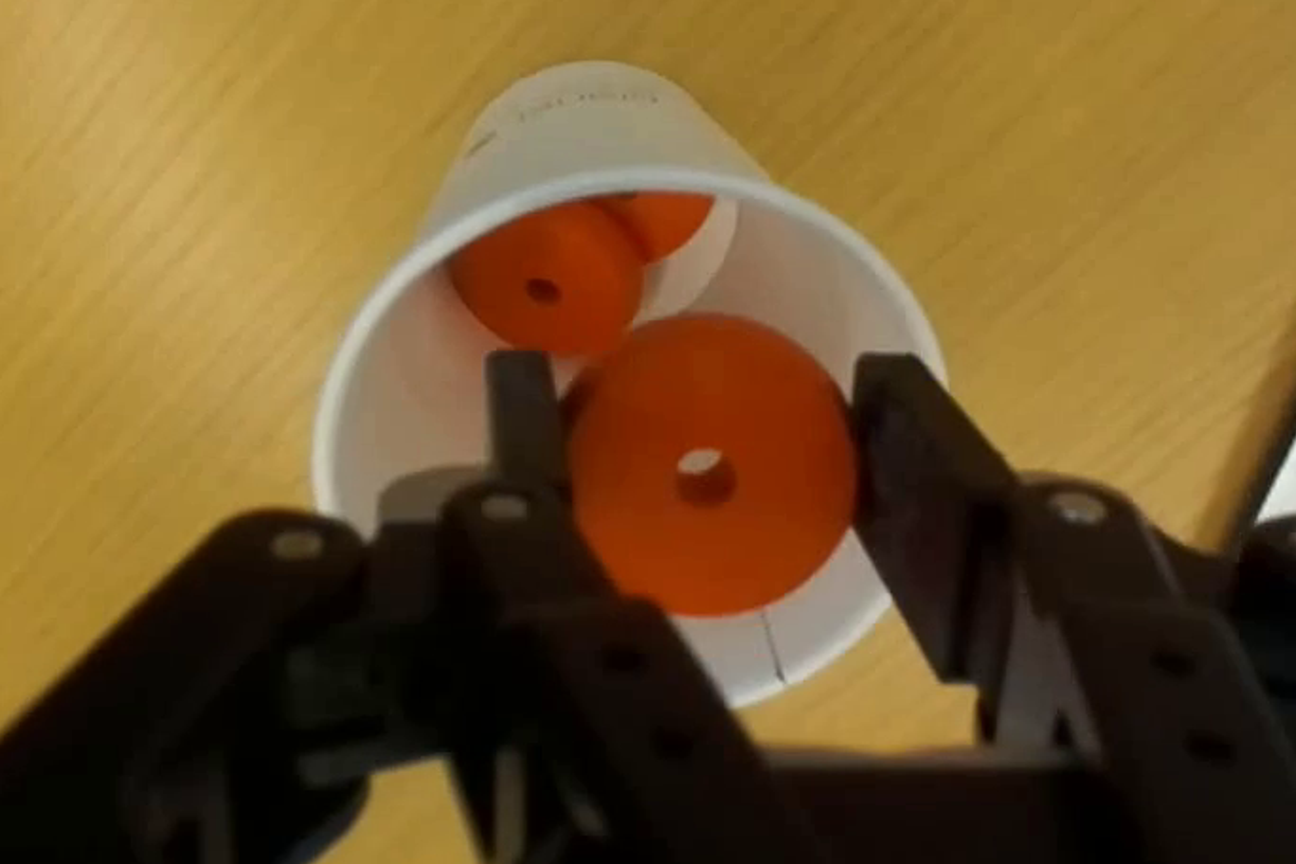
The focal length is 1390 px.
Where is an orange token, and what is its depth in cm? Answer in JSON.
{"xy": [707, 412], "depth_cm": 16.0}
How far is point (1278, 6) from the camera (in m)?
0.27
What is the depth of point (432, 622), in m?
0.12
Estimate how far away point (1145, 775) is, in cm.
8.5
